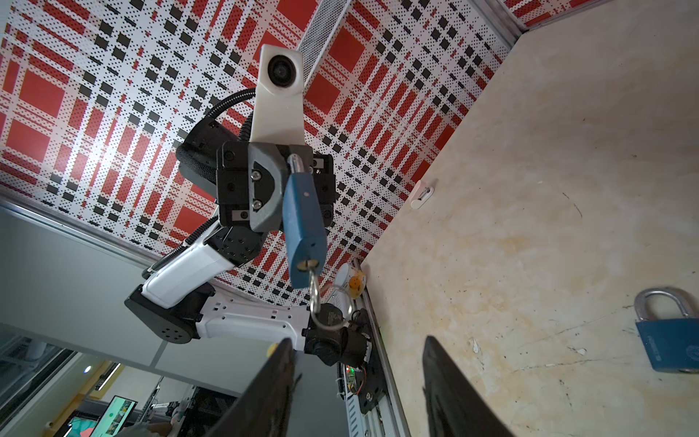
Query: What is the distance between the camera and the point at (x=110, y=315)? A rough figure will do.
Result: 75 centimeters
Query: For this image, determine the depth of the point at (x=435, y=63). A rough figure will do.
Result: 66 centimeters
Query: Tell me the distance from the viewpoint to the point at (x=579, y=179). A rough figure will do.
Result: 33 centimeters
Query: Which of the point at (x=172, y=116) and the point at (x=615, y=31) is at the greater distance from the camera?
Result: the point at (x=172, y=116)
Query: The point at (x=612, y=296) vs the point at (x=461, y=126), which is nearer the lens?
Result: the point at (x=612, y=296)
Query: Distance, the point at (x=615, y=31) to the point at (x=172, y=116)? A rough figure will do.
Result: 89 centimeters
